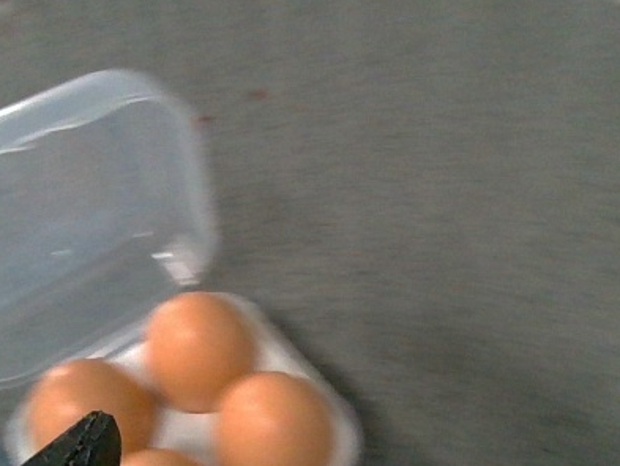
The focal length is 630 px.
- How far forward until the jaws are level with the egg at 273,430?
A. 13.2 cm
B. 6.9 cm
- B
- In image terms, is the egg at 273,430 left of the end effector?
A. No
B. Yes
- B
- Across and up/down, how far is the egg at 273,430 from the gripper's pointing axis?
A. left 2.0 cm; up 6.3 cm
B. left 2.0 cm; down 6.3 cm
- B
